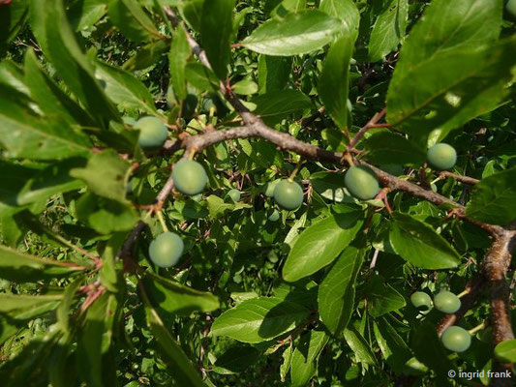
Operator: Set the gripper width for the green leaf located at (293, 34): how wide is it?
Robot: 1.4cm.
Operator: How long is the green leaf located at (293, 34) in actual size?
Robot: 3.3cm.
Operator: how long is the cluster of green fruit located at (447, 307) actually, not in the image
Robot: 2.9cm.
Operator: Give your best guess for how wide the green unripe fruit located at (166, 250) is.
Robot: 1.1cm.
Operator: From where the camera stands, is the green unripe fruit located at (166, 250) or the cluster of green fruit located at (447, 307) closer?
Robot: The green unripe fruit.
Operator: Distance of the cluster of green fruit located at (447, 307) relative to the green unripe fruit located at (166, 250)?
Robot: 12.0cm.
